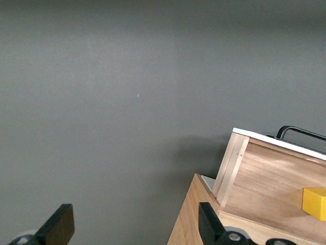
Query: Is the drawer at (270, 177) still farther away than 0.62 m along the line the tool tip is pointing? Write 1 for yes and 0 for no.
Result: 0
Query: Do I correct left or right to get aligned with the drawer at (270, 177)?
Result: right
